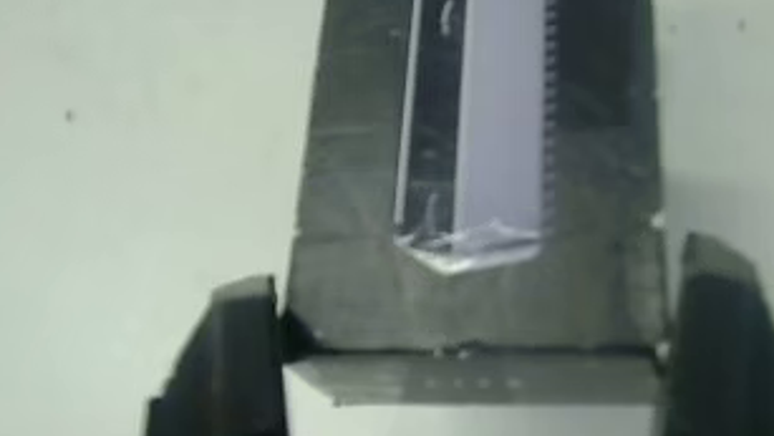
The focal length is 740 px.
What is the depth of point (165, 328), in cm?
20.6
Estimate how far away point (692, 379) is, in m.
0.087
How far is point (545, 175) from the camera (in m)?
0.119
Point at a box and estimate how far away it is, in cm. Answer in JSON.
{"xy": [480, 200], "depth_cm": 11.9}
